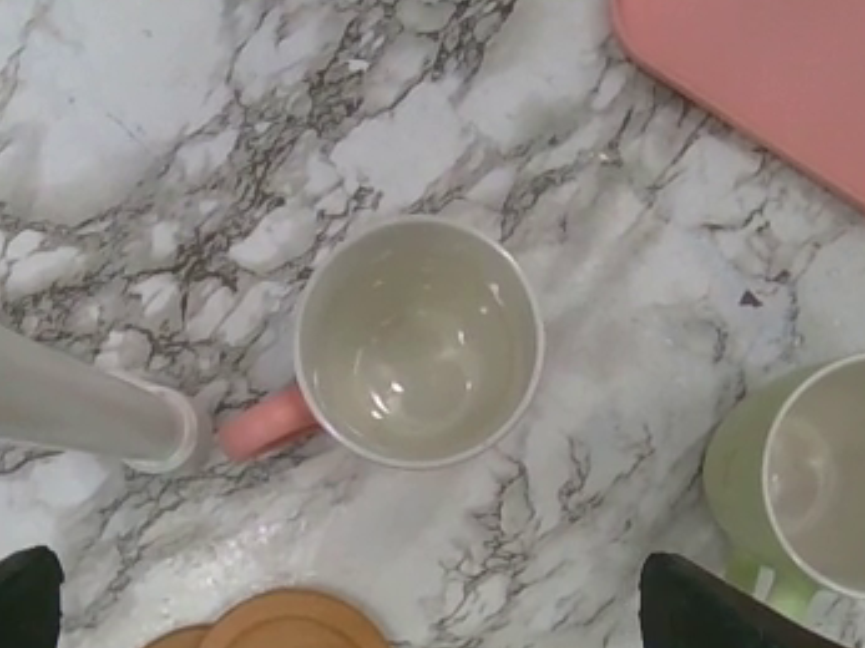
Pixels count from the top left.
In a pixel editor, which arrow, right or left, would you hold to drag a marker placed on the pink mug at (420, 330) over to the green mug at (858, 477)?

Right

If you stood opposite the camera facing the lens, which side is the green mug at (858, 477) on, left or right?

Left

